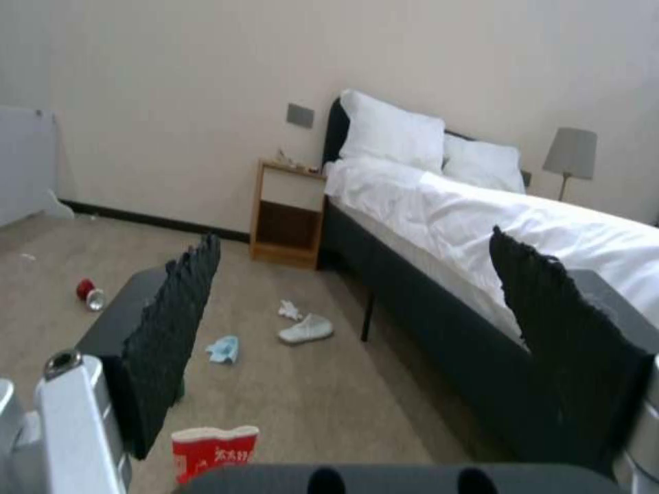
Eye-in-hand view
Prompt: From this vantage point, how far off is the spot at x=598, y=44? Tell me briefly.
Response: Maybe 8.6ft.

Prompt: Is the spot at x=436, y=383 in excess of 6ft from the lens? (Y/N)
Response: N

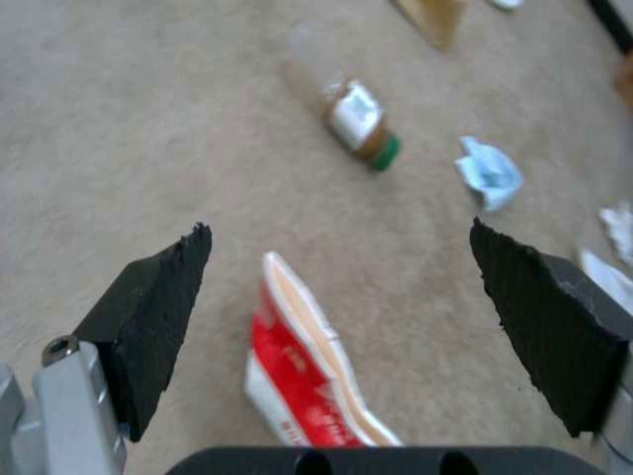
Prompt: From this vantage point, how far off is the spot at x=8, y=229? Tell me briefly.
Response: Maybe 0.8ft.

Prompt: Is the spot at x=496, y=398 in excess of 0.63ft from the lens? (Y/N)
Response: Y

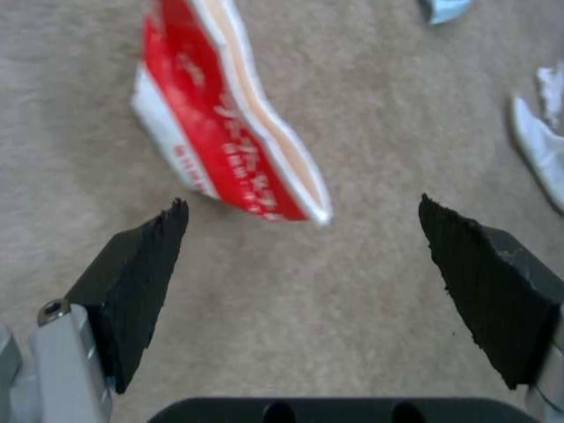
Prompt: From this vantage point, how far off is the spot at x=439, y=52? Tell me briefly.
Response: Maybe 1.4ft.

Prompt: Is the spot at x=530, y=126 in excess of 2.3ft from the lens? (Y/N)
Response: N

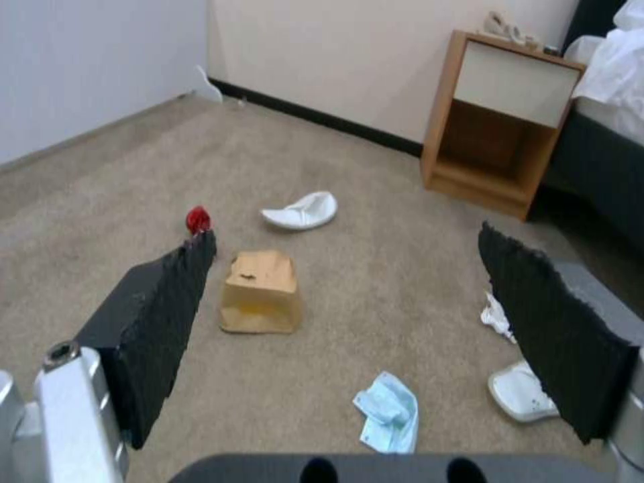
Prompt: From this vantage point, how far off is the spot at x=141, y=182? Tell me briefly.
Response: Maybe 3.0ft.

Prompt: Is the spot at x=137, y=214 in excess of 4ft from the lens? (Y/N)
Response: N

